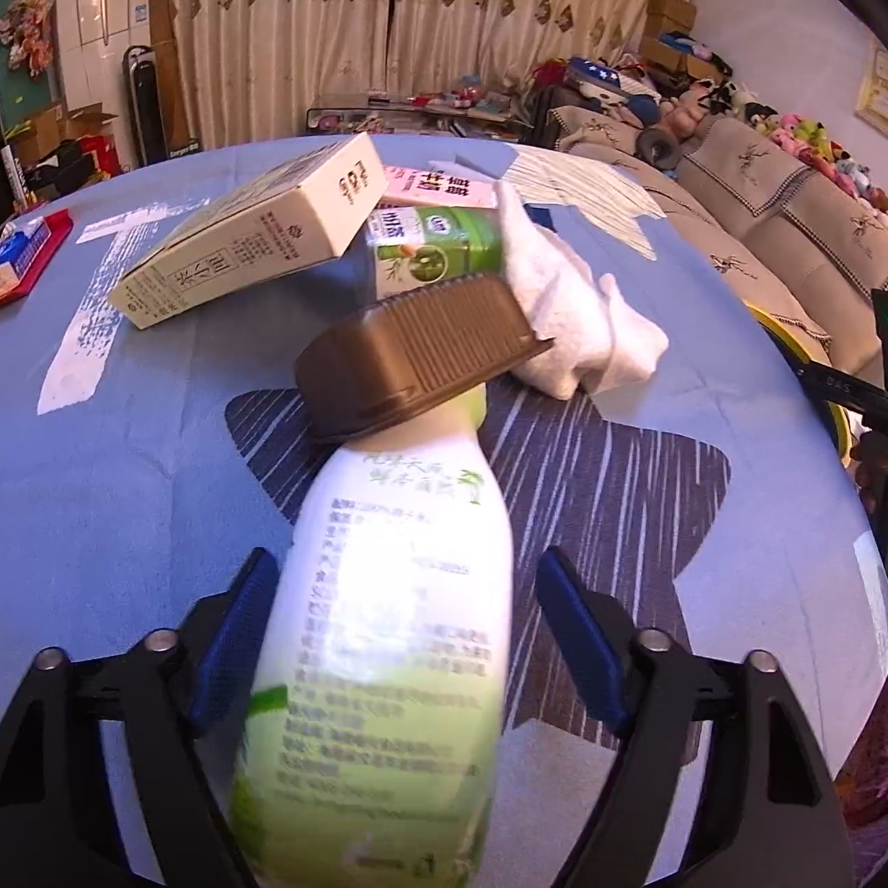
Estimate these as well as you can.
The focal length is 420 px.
Operator: Measuring x from the photo's centre, increasing to the right, is the beige carton at (247, 231)'s horizontal error positive or negative?
Robot: Negative.
Operator: Suppose you stand behind the camera facing the same way. Which shoulder, left or right, is the beige carton at (247, 231) farther from?
Robot: Right.
